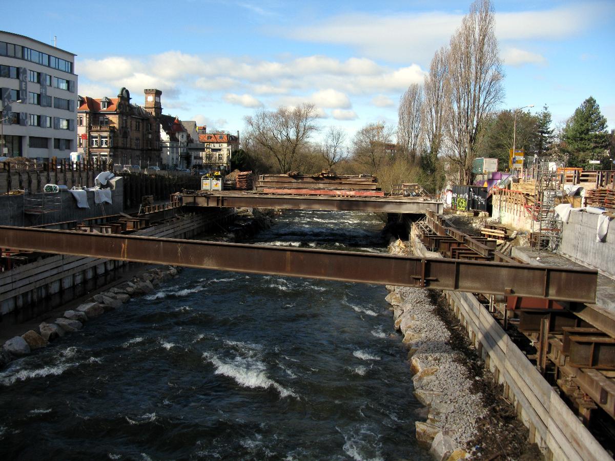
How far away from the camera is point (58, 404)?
533 inches

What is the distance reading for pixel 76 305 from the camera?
73.0ft

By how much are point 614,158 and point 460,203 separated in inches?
1222

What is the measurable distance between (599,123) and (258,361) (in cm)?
6136

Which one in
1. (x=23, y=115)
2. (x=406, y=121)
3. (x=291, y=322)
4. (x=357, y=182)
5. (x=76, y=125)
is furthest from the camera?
(x=406, y=121)

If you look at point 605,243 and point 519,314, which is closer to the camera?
point 519,314

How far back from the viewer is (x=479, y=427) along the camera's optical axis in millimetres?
11750

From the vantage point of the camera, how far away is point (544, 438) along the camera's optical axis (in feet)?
35.1

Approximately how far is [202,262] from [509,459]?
30.0ft

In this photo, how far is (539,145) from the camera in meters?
70.8

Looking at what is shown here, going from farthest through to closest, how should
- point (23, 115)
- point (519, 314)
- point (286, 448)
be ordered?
point (23, 115) → point (519, 314) → point (286, 448)

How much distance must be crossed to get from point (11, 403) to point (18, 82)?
163 feet

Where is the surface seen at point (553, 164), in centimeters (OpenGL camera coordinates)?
(1596, 428, -3125)

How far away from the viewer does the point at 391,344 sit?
1847cm

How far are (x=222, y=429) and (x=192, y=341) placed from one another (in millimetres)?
6119

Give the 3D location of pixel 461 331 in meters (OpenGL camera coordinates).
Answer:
(6.16, -4.05, -19.25)

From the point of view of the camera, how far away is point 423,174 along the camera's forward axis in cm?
6650

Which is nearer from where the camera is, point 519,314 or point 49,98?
point 519,314

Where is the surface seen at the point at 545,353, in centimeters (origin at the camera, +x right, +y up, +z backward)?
(620, -321, -1252)

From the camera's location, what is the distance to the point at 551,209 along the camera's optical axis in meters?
30.8

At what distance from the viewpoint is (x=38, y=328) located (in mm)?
18719

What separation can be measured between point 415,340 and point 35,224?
23.9 metres

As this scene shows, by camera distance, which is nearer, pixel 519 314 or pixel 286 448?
pixel 286 448
